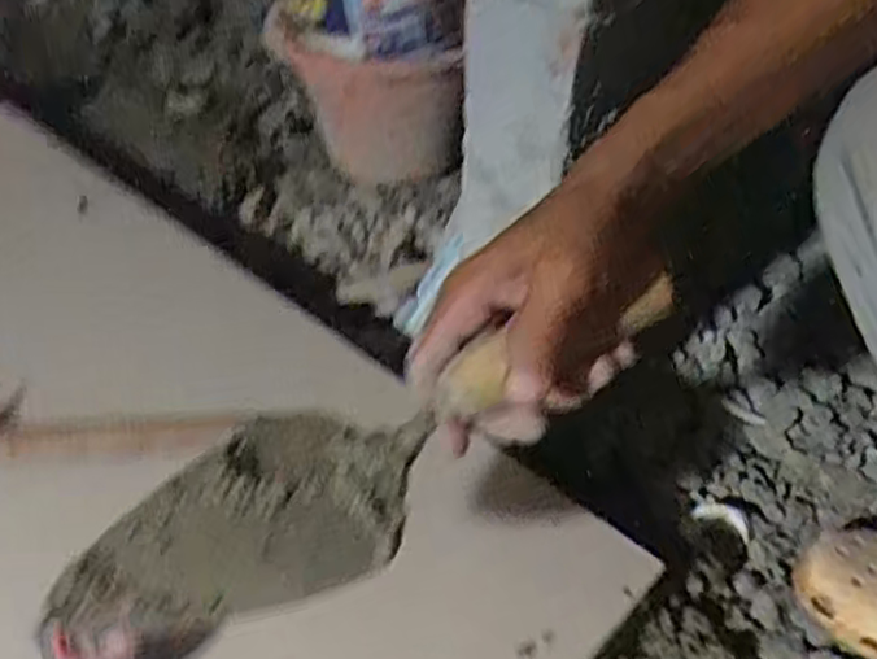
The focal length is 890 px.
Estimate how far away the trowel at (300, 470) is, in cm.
42.0
